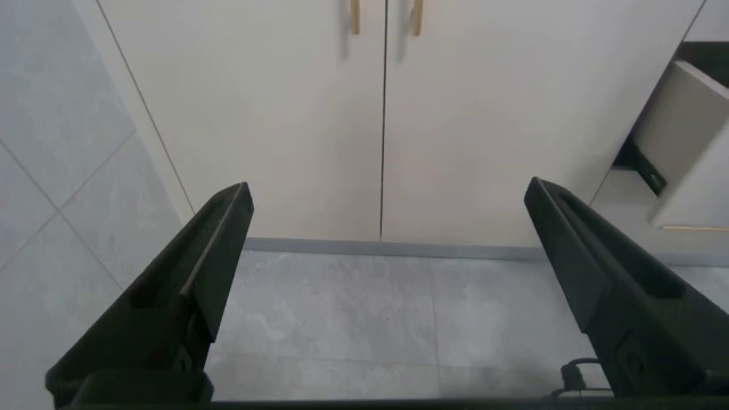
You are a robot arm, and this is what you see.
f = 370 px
How far off is the cabinet doors near column 383, row 103 from whoever took this picture, in centimeters? No need to be exact. -> 60 centimetres
Camera distance of the surface at column 402, row 387, in centimeters? No need to be exact. -> 75 centimetres
distance camera the surface at column 382, row 234
In centimeters, please. No need to be exact. -> 83 centimetres
Let me know the depth of the surface at column 156, row 84. In centimeters, please. No need to be exact. -> 61 centimetres
Which is nearer to the camera, would you say: the surface at column 260, row 362 or the surface at column 661, row 120? -> the surface at column 661, row 120
Camera distance of the surface at column 105, row 81, in centimeters? No need to be exact. -> 60 centimetres
Estimate how far from the lens the surface at column 423, row 83 is. In centimeters, please. No need to be exact. -> 57 centimetres
